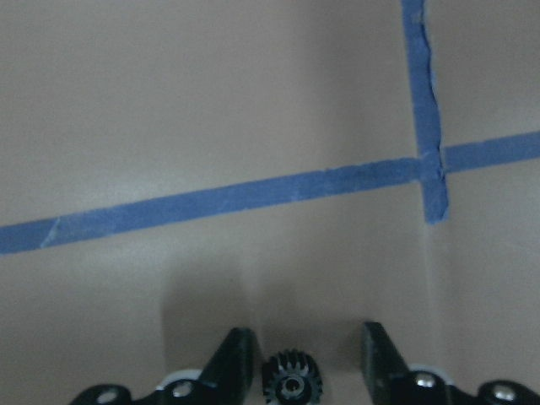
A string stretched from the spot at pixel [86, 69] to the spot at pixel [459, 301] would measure 163 mm.
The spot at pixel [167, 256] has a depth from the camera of 144 mm.
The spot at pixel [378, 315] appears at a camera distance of 152 mm.
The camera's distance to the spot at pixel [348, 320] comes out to 151 mm.
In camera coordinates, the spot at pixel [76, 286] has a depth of 143 mm.
